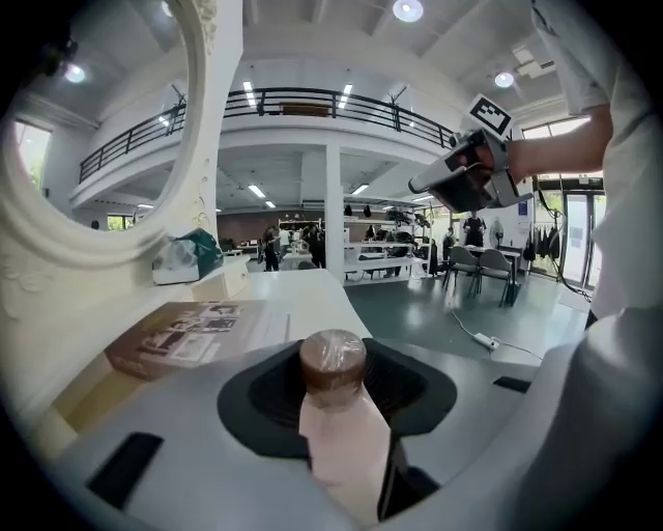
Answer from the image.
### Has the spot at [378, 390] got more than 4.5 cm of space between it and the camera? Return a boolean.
true

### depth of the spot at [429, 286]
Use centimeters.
262.3 cm

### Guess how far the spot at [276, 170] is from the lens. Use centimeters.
314.1 cm

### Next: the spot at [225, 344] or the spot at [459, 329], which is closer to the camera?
the spot at [225, 344]

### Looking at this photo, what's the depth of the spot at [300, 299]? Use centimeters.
38.0 cm

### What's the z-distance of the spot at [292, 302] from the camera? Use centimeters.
36.3 cm

